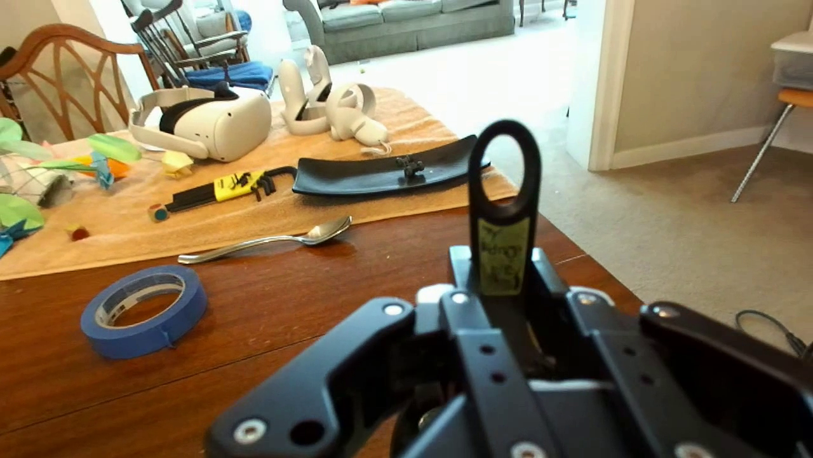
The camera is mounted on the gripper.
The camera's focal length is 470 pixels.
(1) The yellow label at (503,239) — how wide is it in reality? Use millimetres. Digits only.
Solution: 15
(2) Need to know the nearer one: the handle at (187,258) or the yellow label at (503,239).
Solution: yellow label
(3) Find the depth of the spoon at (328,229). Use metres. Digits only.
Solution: 0.540
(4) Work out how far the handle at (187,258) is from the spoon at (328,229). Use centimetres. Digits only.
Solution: 16.7
